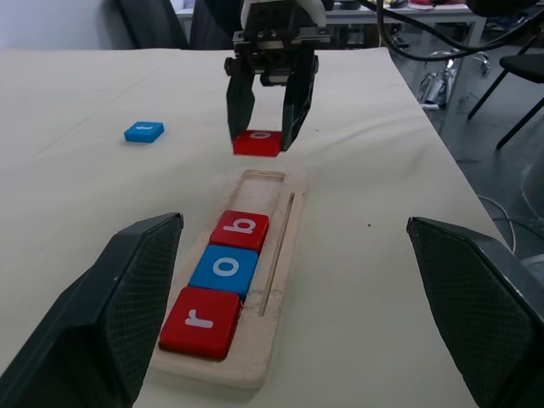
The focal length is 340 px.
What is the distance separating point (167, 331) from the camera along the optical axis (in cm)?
14.8

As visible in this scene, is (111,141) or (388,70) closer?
(111,141)

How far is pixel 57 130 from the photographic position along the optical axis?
373mm

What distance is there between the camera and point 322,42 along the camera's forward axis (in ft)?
0.74

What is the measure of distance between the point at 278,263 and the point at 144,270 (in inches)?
4.84

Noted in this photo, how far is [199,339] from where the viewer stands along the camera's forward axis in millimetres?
146

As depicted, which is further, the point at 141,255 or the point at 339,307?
the point at 339,307

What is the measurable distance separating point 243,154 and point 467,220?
16.5cm

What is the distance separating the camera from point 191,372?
14.4 cm

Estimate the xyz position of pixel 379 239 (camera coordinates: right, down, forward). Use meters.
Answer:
(0.069, 0.022, 0.217)

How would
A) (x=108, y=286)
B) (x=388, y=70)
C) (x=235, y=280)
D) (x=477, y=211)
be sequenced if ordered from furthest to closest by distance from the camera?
(x=388, y=70)
(x=477, y=211)
(x=235, y=280)
(x=108, y=286)

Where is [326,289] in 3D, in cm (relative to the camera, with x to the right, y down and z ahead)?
(3.0, 4.6, 18.4)

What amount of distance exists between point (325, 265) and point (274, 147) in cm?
8.8

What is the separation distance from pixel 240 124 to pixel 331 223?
0.10m

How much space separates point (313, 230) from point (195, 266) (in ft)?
0.27

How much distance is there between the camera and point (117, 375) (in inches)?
2.46

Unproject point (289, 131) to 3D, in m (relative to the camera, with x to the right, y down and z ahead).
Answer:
(0.012, -0.051, 0.230)

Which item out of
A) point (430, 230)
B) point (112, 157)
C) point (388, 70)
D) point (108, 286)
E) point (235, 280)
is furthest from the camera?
point (388, 70)

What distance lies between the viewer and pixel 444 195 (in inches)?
10.16

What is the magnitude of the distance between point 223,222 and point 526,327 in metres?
0.17

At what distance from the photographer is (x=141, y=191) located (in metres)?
0.27

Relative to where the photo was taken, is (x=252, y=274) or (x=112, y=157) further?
(x=112, y=157)

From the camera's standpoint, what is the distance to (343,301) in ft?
0.58
